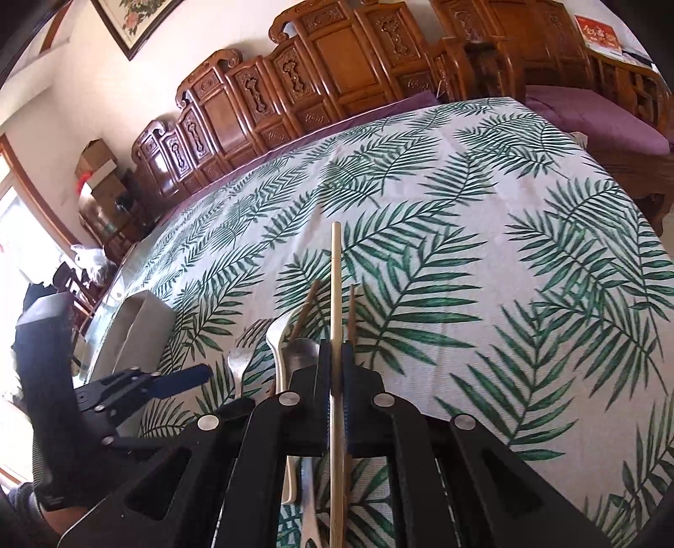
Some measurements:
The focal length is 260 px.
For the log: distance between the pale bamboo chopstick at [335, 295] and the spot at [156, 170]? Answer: Around 199.6 cm.
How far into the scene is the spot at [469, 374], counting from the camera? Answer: It's 12.2 cm away.
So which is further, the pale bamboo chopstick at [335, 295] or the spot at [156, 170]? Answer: The spot at [156, 170] is further.
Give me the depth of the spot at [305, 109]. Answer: 98.1 cm, roughly.
